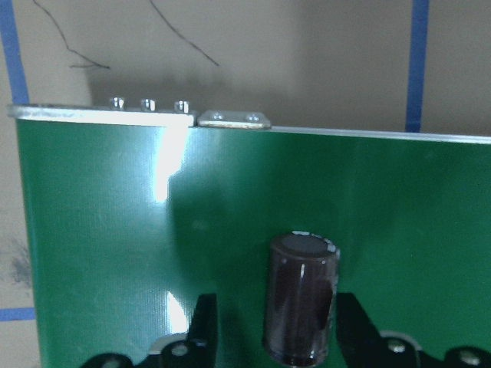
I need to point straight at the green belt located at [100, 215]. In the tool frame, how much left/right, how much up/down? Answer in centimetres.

8.0 centimetres to the left and 4.3 centimetres up

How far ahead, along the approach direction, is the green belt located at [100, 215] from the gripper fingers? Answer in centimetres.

0.7 centimetres

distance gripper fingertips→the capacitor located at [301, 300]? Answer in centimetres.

2.1 centimetres

